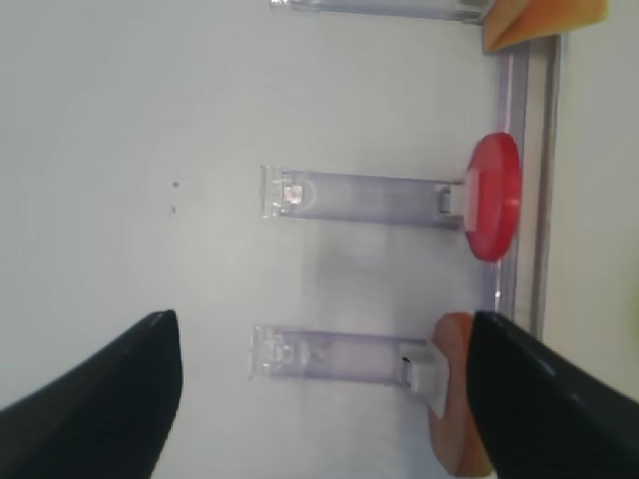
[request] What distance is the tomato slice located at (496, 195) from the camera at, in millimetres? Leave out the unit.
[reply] 293
